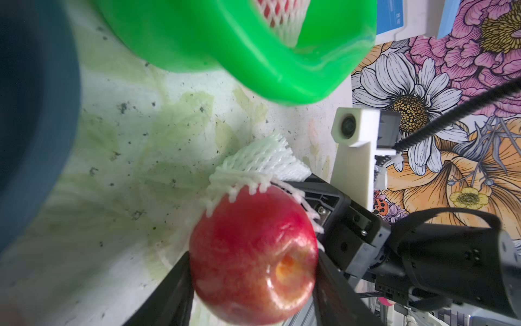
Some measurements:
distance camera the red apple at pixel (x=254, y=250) The depth is 7.3 centimetres.
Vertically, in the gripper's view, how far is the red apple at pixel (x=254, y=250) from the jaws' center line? Moving 2.4 centimetres up aligns it.
